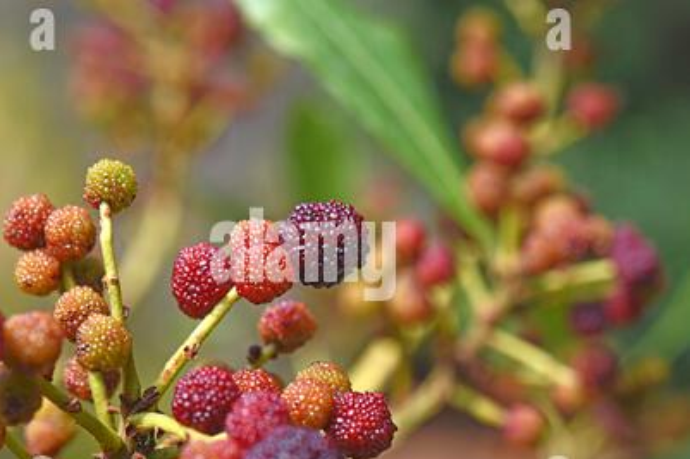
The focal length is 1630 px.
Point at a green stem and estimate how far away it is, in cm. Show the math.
Location: (195, 341)
Edge pixels: (157, 389), (236, 291)
Size in the image = √((236 - 157)² + (389 - 291)²) = 126 px
True size ≈ 1.2 cm
Depth = focal length · true size / size in the image = 1630 · 1.2 / 126 = 15.5 cm
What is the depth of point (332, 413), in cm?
15.5
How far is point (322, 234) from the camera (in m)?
0.155
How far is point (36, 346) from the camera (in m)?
0.144
